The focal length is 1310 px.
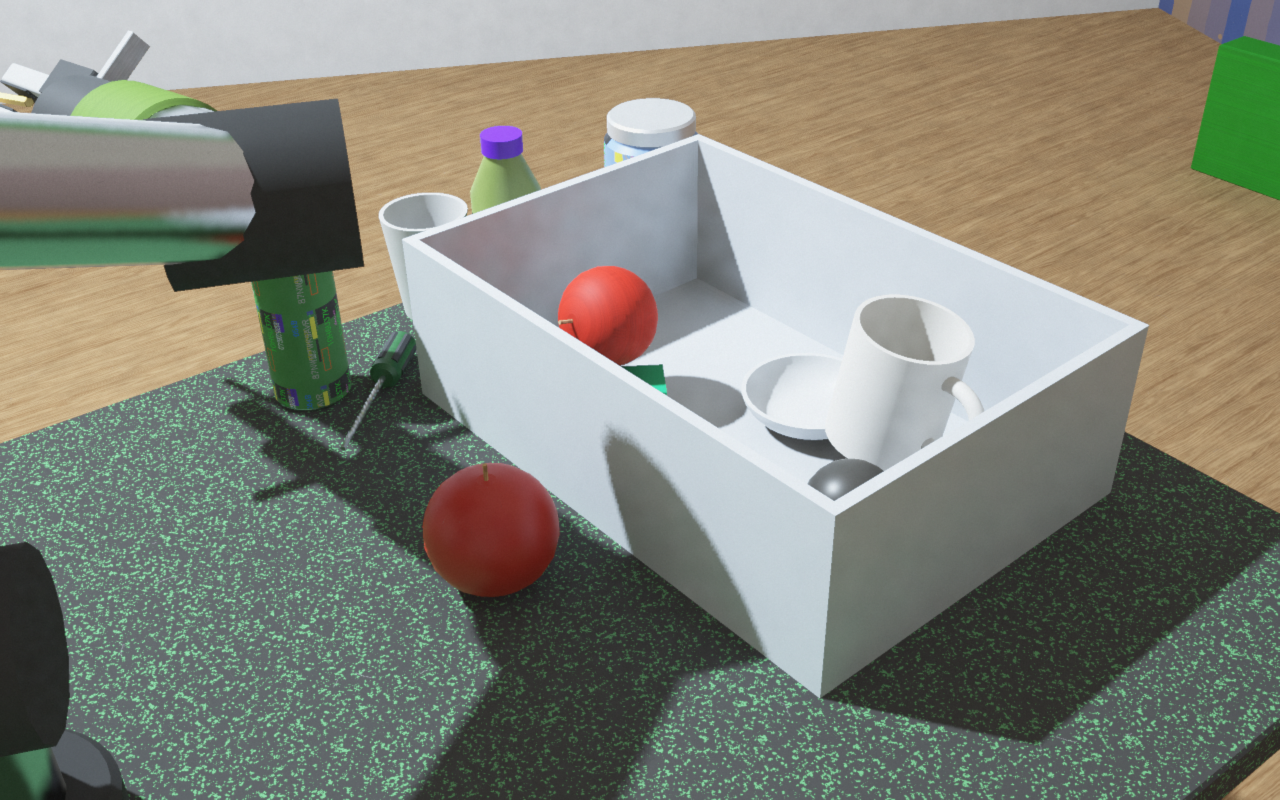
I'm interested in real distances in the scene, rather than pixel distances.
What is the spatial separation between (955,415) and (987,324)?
7.8cm

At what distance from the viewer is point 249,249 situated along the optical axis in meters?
0.610

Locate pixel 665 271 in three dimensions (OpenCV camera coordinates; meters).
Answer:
(0.020, -0.100, 1.015)

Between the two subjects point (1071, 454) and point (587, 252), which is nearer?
point (1071, 454)

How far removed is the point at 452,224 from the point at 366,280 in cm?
201.9

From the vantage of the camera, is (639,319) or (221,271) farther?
(639,319)

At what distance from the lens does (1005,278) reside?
800 mm

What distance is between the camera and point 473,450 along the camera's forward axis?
858 mm

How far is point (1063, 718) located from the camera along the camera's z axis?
0.658 m

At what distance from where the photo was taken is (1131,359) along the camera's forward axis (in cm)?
74.7

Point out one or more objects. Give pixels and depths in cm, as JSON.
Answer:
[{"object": "screwdriver", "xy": [386, 371], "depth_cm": 91.0}, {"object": "can", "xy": [303, 340], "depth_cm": 86.4}]

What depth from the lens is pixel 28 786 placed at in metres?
0.550

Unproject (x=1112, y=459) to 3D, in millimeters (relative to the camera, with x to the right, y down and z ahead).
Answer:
(285, 36, 789)

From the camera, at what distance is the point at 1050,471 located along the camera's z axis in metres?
0.739

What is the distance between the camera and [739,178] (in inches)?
37.69

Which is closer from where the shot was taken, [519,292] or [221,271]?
[221,271]

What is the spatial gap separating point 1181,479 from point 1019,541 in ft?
0.466

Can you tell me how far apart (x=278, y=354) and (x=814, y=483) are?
372 mm
